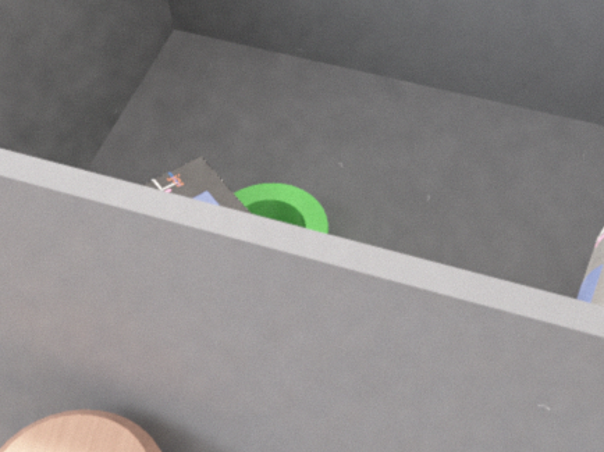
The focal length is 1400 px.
lens-to-spot at pixel 306,191 distance (meters) = 0.60
distance the spot at pixel 486,289 to the spot at pixel 315,35 (meters) = 0.35
farther item, the spot at pixel 486,289 vs the spot at pixel 318,125 = spot at pixel 318,125
camera range to the spot at pixel 313,2 (meters) = 0.62
camera range to the spot at pixel 189,263 (meters) = 0.33
the spot at pixel 315,35 distance to camera (meters) = 0.64
camera range to the spot at pixel 411,198 (meters) = 0.59
the spot at pixel 411,198 → the spot at pixel 313,2 length (meters) = 0.10
